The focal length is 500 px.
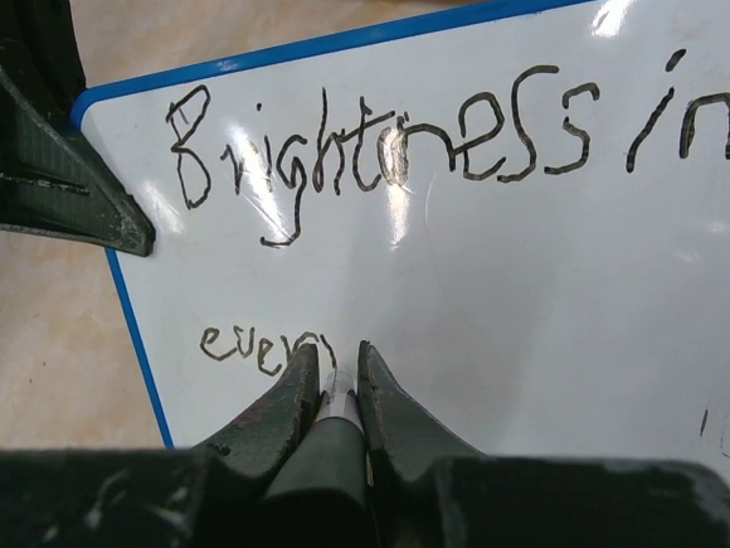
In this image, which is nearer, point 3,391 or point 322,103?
point 322,103

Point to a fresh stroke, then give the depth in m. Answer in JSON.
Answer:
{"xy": [261, 349], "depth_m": 0.222}

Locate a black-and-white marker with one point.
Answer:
[320,473]

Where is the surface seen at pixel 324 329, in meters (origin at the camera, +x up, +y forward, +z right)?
(-0.024, 0.209, -0.017)

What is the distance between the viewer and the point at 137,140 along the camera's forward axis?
0.208 meters

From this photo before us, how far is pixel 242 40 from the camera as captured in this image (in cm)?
42.8

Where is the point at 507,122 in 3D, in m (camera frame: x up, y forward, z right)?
(0.049, 0.163, 0.047)

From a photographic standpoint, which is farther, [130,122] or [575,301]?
[130,122]

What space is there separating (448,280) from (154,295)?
140mm

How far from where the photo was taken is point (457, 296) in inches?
7.35

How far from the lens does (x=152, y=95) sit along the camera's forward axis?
19.8cm

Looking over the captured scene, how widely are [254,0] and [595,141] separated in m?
0.391

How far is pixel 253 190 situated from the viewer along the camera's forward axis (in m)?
0.199

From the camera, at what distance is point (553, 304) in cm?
17.7

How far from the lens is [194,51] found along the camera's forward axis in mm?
446

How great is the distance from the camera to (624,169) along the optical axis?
15.7 cm

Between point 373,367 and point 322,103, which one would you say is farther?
point 322,103

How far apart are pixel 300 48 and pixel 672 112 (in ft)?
0.399

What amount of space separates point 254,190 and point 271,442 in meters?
0.136
